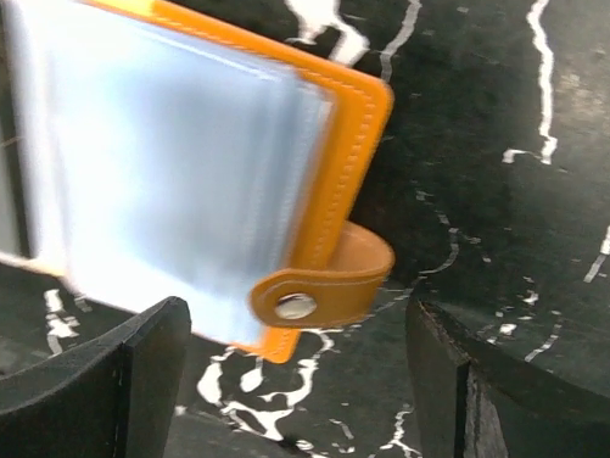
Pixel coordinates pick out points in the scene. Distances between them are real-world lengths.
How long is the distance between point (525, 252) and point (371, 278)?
42 millimetres

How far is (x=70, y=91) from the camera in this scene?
0.132 metres

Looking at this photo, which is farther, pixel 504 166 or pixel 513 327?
pixel 513 327

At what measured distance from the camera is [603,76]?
4.34 inches

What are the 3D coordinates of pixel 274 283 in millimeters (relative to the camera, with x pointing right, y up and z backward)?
(-8, -14, -135)

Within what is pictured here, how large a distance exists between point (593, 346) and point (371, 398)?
0.077m

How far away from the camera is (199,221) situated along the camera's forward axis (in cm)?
14.6

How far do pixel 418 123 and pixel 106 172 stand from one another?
8.3 centimetres

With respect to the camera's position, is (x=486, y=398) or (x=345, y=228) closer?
(x=486, y=398)

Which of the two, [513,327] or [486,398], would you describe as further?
[513,327]

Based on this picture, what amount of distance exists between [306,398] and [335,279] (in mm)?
83

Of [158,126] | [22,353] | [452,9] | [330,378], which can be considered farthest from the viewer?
[22,353]

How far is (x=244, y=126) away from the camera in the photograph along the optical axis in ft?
0.414

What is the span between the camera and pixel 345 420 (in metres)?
0.202

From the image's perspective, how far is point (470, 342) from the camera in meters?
0.105

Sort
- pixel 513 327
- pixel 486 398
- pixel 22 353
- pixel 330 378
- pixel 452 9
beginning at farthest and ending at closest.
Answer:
pixel 22 353 → pixel 330 378 → pixel 513 327 → pixel 452 9 → pixel 486 398

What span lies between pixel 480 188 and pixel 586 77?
0.112ft

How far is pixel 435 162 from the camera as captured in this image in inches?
5.15

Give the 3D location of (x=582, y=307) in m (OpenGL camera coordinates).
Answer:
(0.079, -0.022, -0.146)

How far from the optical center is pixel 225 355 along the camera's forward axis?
0.640 ft

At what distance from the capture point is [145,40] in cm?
12.0

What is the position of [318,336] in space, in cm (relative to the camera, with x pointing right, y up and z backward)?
(0.5, -3.7, -17.8)

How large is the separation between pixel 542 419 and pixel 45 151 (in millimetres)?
137
